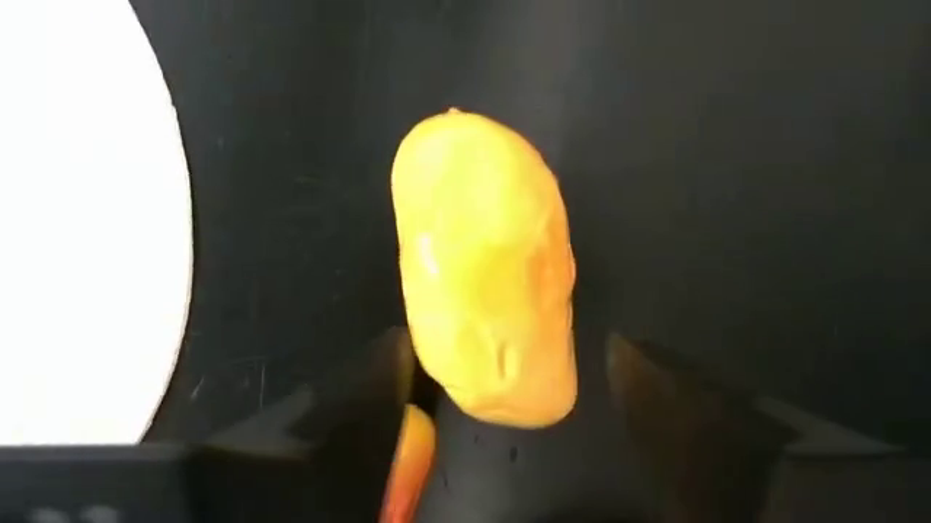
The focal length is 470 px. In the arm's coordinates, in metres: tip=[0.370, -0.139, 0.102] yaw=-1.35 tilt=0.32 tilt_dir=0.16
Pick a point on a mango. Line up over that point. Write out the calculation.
Mango: at (485, 270)
Where the gripper would land: (499, 322)
Offset right in the image ≈ -0.005 m
Offset up in the image ≈ 0.016 m
Image right, in the arm's axes = (cos(yaw), sin(yaw)) = (cos(-1.35), sin(-1.35)) = (0.219, -0.976)
Image up, in the arm's axes = (-sin(yaw), cos(yaw)) = (0.976, 0.219)
Move = offset right × image right + offset up × image up = -0.005 × (0.219, -0.976) + 0.016 × (0.976, 0.219) = (0.015, 0.008) m
Target = tip + move = (0.370, -0.139) + (0.015, 0.008) = (0.385, -0.131) m
Length of the move = √(0.015² + 0.008²) = 0.017 m
Already lined up (within 0.02 m)? 0.017 < 0.02, so yes
